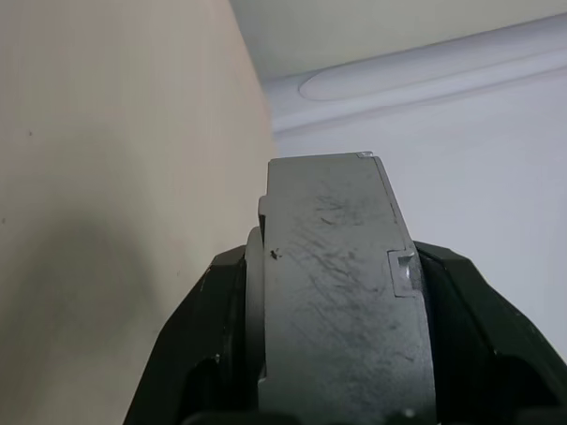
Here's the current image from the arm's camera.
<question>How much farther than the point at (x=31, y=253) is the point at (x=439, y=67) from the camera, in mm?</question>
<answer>782 mm.</answer>
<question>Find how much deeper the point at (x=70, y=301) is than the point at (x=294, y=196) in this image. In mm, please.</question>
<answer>24 mm.</answer>
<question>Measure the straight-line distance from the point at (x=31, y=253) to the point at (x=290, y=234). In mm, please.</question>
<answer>75 mm.</answer>
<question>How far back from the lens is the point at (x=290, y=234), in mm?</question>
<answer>76 mm.</answer>
